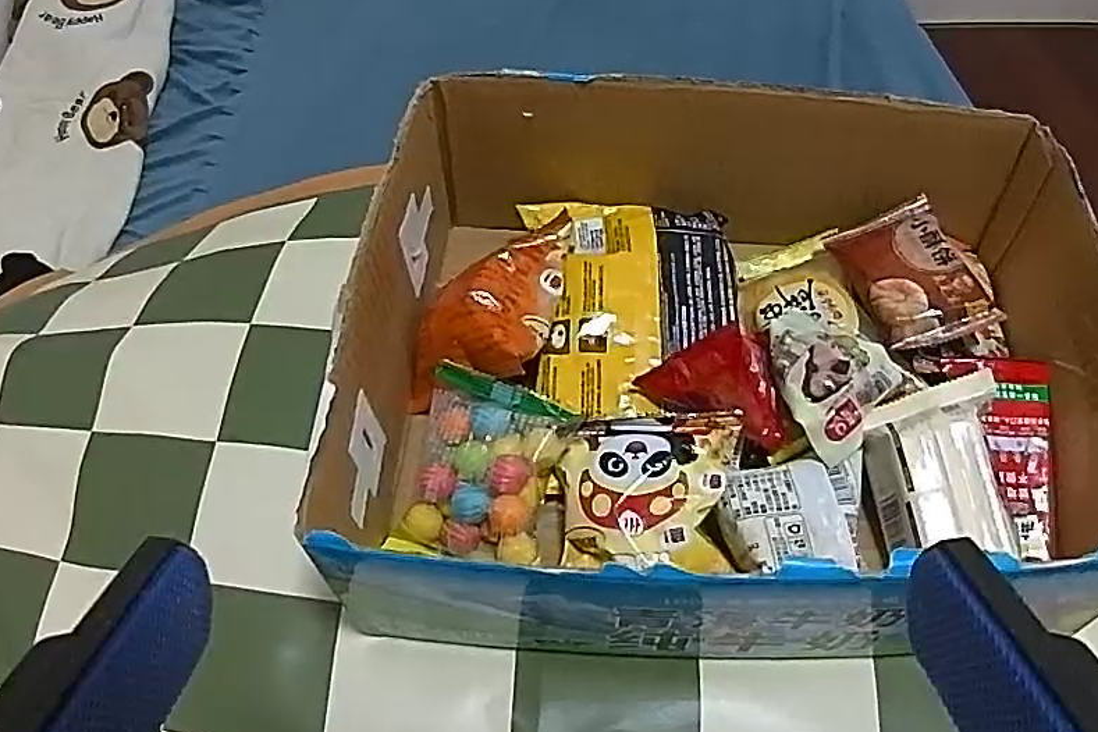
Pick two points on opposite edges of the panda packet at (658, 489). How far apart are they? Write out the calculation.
True size ≈ 6.4 cm
Edges: (563, 485), (720, 493)
Size in pixels = √((720 - 563)² + (493 - 485)²) = 157 px
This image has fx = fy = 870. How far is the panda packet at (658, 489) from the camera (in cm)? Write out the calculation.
Depth = focal length × true size / size in pixels = 870 × 6.4 / 157 = 35.5 cm
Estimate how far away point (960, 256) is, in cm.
44.2
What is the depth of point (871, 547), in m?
0.35
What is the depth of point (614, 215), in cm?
52.4
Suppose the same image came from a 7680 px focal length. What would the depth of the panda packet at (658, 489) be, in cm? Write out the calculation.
Depth = focal length × true size / size in pixels = 7680 × 6.4 / 157 = 313.1 cm
